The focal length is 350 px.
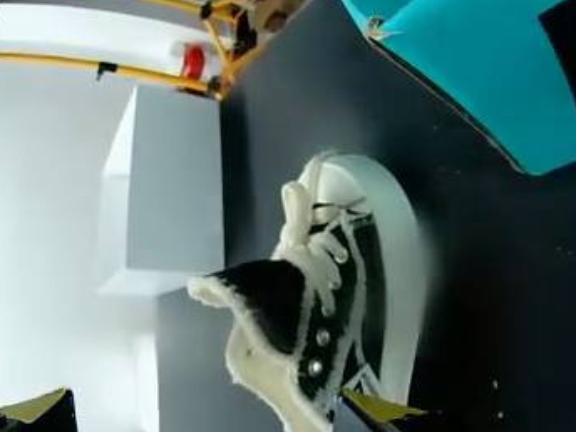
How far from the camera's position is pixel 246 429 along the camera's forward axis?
380 millimetres

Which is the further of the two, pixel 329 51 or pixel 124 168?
pixel 124 168

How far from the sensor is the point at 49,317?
1.247 m

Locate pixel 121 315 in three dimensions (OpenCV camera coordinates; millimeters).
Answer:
(-756, 448, 1443)

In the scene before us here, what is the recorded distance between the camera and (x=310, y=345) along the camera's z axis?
0.184 m

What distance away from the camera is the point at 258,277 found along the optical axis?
19.9 centimetres

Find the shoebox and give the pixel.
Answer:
(508,25)

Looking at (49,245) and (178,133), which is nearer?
(178,133)

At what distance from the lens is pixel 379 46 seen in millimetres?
92

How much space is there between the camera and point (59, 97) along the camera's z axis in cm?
152.8

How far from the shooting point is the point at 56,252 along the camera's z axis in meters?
1.344

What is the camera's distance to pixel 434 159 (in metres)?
0.239

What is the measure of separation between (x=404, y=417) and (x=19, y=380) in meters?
1.667

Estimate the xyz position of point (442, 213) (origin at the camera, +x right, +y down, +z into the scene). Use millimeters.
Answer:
(108, -5, 229)

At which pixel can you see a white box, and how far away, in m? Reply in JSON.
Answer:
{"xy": [174, 195], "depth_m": 0.474}

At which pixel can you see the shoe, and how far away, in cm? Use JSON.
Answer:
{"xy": [324, 310], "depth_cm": 19.9}

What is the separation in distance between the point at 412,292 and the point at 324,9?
0.314 m

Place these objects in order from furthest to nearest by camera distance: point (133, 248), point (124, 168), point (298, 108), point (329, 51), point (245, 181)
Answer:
point (124, 168) > point (245, 181) > point (133, 248) > point (298, 108) > point (329, 51)

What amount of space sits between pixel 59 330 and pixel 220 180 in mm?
1276

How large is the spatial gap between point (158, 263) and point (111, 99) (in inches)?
64.55
